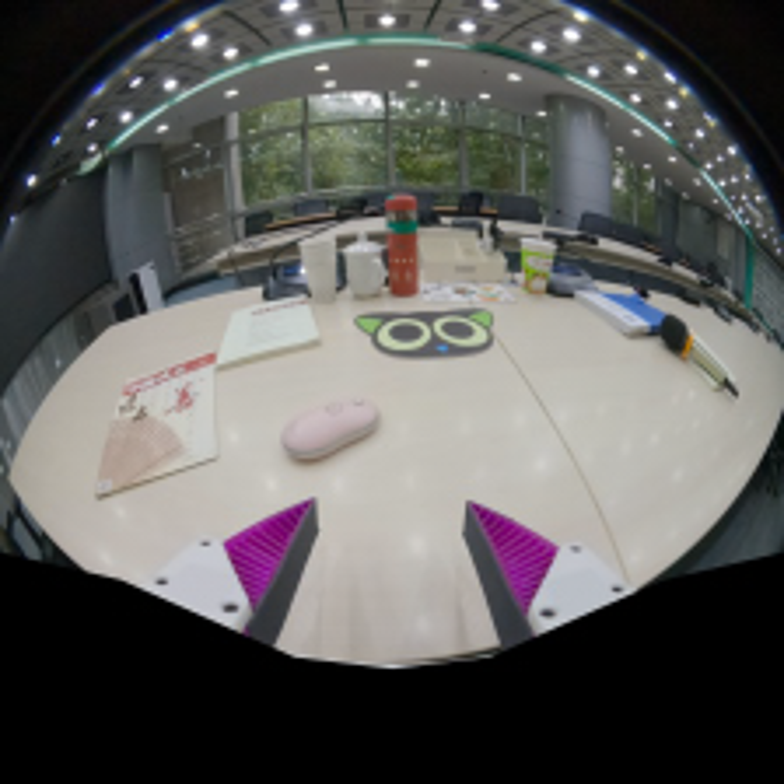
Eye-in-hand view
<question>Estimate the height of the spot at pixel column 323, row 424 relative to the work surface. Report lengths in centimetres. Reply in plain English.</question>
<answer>Relative to the work surface, the height of the spot at pixel column 323, row 424 is 2.6 centimeters.</answer>
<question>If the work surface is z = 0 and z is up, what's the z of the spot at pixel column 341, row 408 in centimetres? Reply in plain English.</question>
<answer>Relative to the work surface, the height of the spot at pixel column 341, row 408 is 2.8 centimeters.</answer>
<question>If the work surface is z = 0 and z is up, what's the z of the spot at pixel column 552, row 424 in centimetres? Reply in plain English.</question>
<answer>Measured up from the work surface, the spot at pixel column 552, row 424 is at 0.0 centimeters.</answer>
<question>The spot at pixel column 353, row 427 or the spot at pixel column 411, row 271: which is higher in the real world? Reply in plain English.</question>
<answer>The one that's higher is the spot at pixel column 411, row 271.</answer>
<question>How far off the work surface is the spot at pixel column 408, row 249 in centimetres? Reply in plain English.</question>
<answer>Measured up from the work surface, the spot at pixel column 408, row 249 is at 10.6 centimeters.</answer>
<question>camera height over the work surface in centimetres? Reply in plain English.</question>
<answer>The lens's height over the work surface is 22.8 centimeters.</answer>
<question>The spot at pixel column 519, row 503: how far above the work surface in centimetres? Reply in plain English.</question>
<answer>The spot at pixel column 519, row 503 is 0.0 centimeters above the work surface.</answer>
